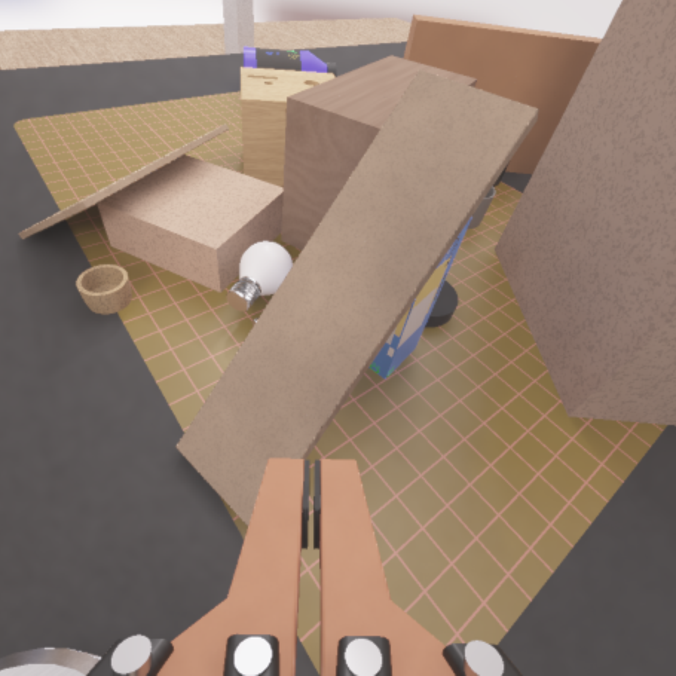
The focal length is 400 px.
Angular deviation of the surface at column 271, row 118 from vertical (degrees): 0
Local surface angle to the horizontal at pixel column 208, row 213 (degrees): 0
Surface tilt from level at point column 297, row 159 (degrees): 90
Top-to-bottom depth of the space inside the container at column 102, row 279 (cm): 1.4
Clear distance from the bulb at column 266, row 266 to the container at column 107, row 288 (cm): 6.5
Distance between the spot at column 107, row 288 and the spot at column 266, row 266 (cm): 11.0
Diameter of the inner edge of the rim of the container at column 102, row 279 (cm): 2.5
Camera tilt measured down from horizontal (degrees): 48
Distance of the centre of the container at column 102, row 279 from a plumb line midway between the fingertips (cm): 20.3
